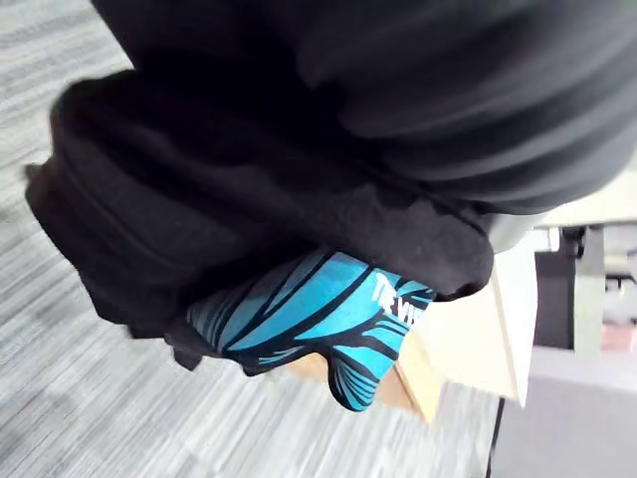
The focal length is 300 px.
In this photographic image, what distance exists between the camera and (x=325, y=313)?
74 mm

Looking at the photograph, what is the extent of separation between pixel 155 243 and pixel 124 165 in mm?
20

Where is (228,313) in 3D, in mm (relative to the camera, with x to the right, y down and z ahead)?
(-26, 18, 81)

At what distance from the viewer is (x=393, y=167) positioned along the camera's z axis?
0.215 feet

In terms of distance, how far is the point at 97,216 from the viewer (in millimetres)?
79

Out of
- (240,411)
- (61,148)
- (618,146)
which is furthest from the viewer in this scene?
(240,411)

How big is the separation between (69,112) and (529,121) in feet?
0.327

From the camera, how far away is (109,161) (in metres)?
0.075

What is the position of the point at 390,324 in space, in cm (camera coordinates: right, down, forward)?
(1.7, 2.0, 7.8)

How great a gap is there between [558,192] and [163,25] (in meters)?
0.086

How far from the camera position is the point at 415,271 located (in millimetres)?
72

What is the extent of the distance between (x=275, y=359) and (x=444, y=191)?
0.059 m

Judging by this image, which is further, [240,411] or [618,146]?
[240,411]

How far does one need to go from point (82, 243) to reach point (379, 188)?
0.285 feet

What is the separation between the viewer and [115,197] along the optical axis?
7.5 centimetres

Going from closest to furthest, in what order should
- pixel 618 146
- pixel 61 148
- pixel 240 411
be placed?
pixel 618 146
pixel 61 148
pixel 240 411

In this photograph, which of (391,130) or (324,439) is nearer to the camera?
(391,130)

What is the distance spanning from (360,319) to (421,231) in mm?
26

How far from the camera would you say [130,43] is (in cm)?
6.5

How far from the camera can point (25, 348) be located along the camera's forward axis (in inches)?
19.79

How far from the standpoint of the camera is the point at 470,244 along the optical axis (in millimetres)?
73

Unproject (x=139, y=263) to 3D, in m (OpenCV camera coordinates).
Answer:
(-0.052, 0.004, 0.085)
